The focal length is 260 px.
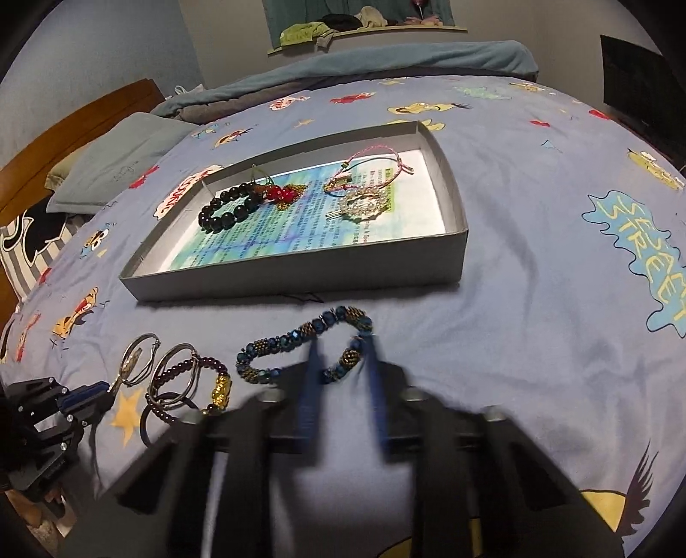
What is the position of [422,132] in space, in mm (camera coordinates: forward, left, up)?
(225, -83, 148)

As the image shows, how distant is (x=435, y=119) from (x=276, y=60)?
212.2 cm

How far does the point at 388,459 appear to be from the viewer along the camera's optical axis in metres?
0.08

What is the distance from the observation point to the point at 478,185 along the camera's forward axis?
0.616 feet

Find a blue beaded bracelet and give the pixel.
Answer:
(297, 340)

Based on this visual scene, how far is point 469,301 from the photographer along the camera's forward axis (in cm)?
12.5

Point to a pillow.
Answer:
(115, 168)

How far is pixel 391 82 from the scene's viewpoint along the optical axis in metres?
0.69

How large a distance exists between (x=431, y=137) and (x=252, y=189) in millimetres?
198

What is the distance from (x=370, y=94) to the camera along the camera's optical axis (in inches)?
22.68

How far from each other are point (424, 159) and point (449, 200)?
4.18 inches

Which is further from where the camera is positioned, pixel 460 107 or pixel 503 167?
pixel 460 107

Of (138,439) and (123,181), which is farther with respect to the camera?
(123,181)

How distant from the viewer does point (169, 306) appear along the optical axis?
19.0 cm

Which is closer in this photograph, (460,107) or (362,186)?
(362,186)

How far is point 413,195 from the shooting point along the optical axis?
19.8cm

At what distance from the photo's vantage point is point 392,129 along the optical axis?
0.24 m

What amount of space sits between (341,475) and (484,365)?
7.6 cm

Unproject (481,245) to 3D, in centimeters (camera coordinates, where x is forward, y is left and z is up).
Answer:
(14.7, -8.9, 2.3)
